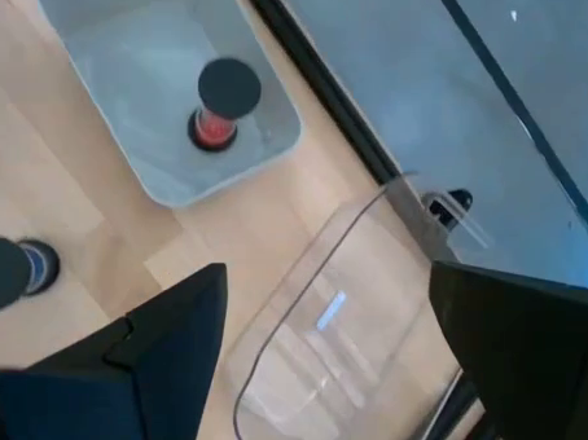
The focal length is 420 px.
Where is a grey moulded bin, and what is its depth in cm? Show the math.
Position in the image: (145, 29)
Endpoints: (95, 103), (246, 21)
Size in the image = sqrt((246 - 95)^2 + (103 - 21)^2) = 172 px
Real size ≈ 15.1 cm
Distance = focal length * real size / size in the image = 420 * 15.1 / 172 = 36.9 cm
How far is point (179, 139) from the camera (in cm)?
39.2
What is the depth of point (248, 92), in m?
0.312
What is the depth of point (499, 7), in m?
1.787
